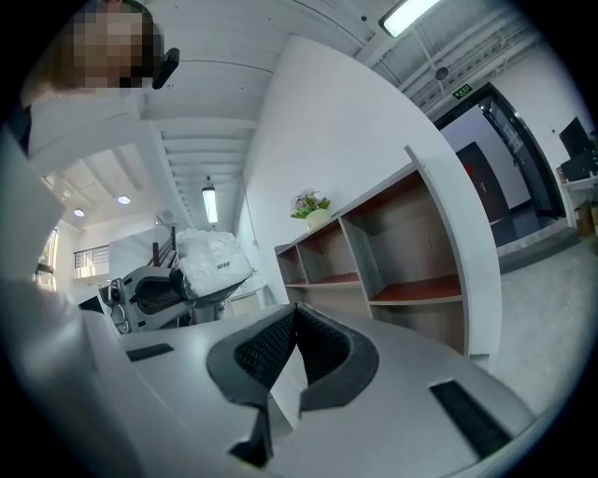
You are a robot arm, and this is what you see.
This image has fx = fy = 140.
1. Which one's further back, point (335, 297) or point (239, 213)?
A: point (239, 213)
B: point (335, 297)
A
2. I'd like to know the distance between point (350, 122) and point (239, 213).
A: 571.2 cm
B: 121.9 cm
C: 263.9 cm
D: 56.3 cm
C
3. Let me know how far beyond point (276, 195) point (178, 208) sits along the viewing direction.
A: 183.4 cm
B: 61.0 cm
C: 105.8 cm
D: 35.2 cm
C
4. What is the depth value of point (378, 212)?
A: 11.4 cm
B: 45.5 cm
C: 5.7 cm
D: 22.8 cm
B
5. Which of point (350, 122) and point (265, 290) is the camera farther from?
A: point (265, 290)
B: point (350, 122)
A
